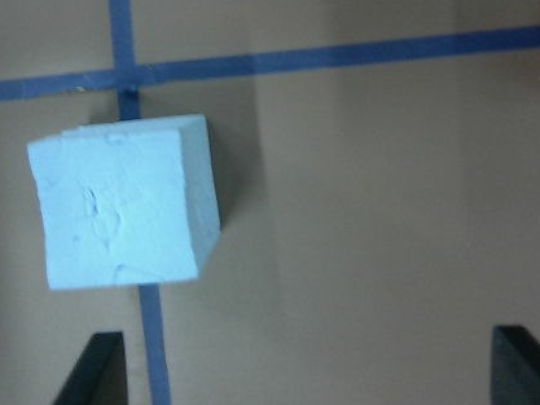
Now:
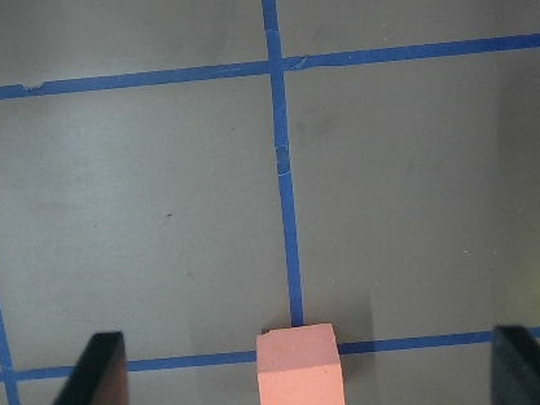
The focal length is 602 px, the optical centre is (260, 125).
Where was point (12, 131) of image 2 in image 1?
out of view
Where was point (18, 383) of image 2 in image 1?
out of view
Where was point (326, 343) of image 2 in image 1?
out of view
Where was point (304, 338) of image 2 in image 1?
out of view
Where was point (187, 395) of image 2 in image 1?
out of view
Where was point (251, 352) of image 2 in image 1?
out of view
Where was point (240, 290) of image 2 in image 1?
out of view
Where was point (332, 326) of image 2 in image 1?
out of view
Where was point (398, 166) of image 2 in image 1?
out of view
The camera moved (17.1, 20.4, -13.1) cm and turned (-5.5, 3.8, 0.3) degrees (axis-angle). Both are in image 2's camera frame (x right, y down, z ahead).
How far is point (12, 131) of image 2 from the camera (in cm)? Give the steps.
Same point in image 1: out of view, so can't triangulate
Depth by eye ~ 45.9 cm
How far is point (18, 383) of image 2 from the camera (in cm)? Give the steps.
Same point in image 1: out of view, so can't triangulate
Depth by eye ~ 50.6 cm
